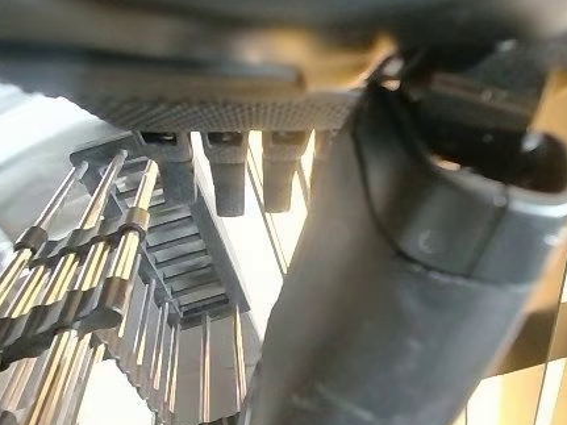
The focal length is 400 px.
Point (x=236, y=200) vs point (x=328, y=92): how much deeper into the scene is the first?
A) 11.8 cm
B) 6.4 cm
A)
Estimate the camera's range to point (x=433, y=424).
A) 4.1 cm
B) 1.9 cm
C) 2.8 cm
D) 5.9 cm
D)
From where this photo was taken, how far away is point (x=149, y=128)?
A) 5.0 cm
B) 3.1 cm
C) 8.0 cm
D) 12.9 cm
C)
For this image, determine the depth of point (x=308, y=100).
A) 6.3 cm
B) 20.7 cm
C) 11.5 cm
A)
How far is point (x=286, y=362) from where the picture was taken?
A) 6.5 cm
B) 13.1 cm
A)
